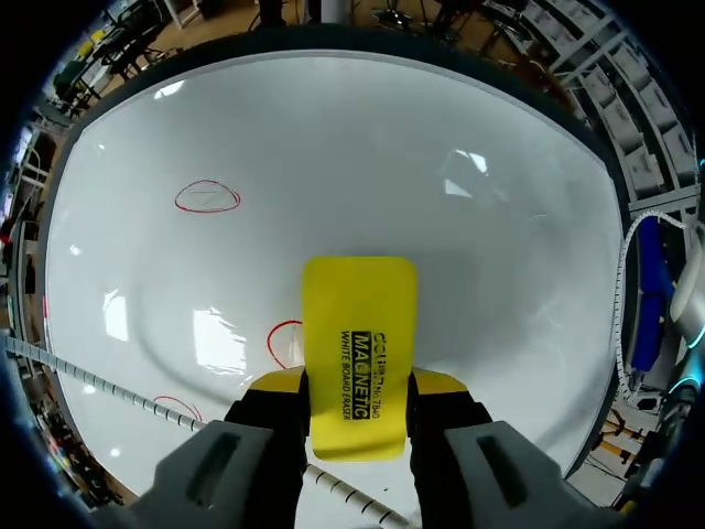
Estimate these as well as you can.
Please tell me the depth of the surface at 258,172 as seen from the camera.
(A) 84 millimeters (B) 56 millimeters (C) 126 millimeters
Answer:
(C)
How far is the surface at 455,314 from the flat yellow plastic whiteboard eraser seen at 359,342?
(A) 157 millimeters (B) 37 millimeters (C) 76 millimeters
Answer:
(C)
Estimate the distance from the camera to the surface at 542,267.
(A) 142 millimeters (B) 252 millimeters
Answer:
(A)
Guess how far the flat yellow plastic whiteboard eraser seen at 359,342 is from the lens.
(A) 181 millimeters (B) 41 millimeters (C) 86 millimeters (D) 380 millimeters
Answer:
(C)
